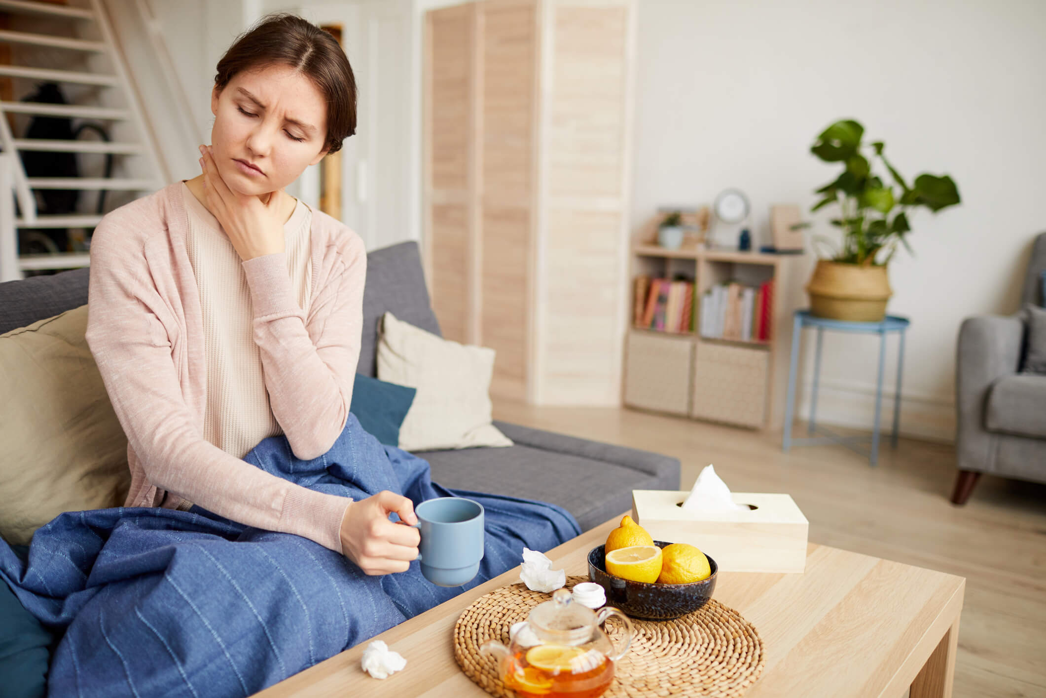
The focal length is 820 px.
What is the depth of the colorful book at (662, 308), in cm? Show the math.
Opposite edges: (664, 280), (657, 330)
Real span ≈ 25.8 cm
Span in the image = sqrt((664 - 657)^2 + (330 - 280)^2) = 50 px
Distance = focal length * real span / span in the image = 820 * 25.8 / 50 = 423.1 cm
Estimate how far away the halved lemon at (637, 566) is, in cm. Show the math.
Opposite edges: (605, 564), (662, 564)
Real span ≈ 7.8 cm
Span in the image = 662 - 605 = 57 px
Distance = focal length * real span / span in the image = 820 * 7.8 / 57 = 112.2 cm
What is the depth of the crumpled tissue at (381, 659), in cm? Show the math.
Opposite edges: (369, 643), (402, 669)
Real span ≈ 5.0 cm
Span in the image = sqrt((402 - 369)^2 + (669 - 643)^2) = 42 px
Distance = focal length * real span / span in the image = 820 * 5.0 / 42 = 97.6 cm
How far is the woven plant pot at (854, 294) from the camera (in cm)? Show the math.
Opposite edges: (806, 290), (891, 290)
Real span ≈ 34.3 cm
Span in the image = 891 - 806 = 85 px
Distance = focal length * real span / span in the image = 820 * 34.3 / 85 = 330.9 cm
